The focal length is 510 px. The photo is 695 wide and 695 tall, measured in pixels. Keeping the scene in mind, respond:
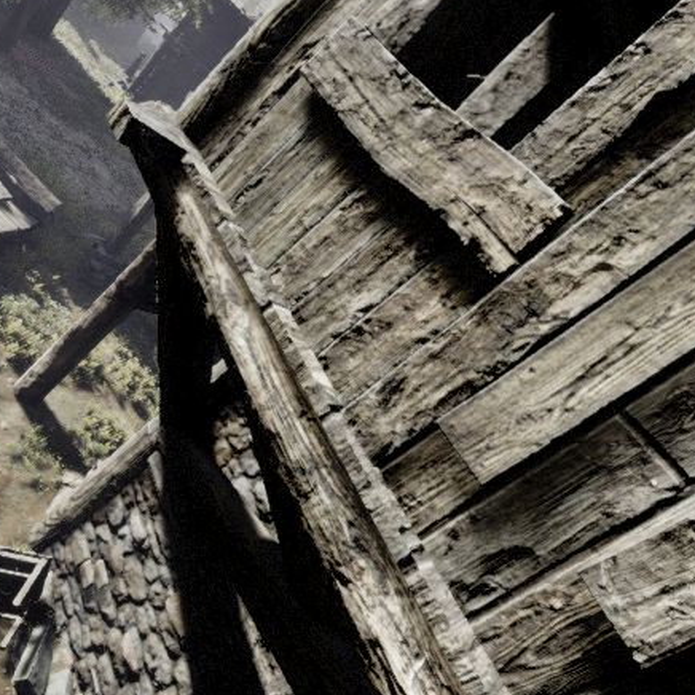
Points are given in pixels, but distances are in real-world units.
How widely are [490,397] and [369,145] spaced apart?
1.04m

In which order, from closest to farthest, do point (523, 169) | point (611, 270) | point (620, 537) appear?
point (620, 537) → point (611, 270) → point (523, 169)

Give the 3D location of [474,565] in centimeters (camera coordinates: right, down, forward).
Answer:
(35, 61, 151)

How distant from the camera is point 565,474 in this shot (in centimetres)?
145

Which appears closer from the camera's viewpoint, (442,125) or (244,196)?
(442,125)

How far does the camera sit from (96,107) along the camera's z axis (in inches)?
735

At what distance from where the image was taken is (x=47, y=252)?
9690mm

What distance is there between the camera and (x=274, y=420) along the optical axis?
183cm

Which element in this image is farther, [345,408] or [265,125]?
[265,125]

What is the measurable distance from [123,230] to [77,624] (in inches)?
290

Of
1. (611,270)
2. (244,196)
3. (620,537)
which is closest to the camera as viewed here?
(620,537)

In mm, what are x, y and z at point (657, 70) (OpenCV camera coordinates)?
(890, -805, 1505)

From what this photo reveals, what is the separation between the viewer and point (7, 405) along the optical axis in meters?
6.86

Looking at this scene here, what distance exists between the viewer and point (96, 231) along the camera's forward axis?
1227 centimetres

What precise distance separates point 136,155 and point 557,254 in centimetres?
223

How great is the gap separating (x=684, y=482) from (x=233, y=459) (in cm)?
399

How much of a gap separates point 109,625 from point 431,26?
5.82m

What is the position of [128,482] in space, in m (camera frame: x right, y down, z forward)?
(-2.35, 1.42, 5.36)

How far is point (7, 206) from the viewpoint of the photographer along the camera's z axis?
862 centimetres

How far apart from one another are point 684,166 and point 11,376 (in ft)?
27.4

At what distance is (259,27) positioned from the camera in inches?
93.7

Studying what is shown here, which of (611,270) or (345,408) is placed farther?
(345,408)

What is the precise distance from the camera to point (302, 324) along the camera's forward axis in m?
1.97
